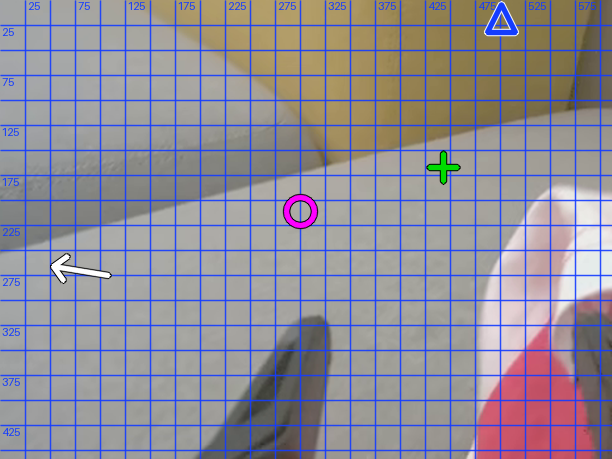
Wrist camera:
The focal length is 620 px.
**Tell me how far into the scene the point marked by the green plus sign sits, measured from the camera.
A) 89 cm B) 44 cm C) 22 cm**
B

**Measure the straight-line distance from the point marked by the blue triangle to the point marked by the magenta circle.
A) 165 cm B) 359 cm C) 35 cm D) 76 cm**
C

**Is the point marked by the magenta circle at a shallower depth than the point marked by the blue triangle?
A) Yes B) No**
A

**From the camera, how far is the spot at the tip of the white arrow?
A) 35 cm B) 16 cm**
A

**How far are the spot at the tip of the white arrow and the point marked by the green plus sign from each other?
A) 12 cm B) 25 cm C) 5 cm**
B

